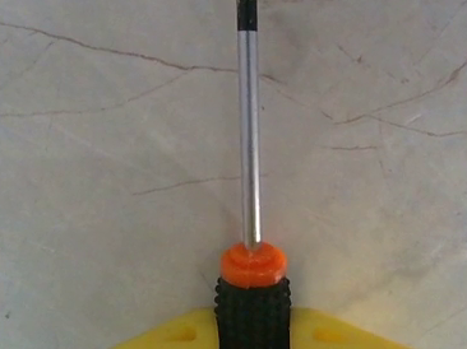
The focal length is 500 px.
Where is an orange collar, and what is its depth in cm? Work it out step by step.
Pixel: (254, 282)
Opposite edges: (221, 264), (286, 264)
Span in the image = 286 - 221 = 65 px
Actual span ~ 1.1 cm
Depth = focal length * actual span / span in the image = 500 * 1.1 / 65 = 8.5 cm
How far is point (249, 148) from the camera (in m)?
0.08
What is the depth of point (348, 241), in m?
0.09
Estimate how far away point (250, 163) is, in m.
0.08
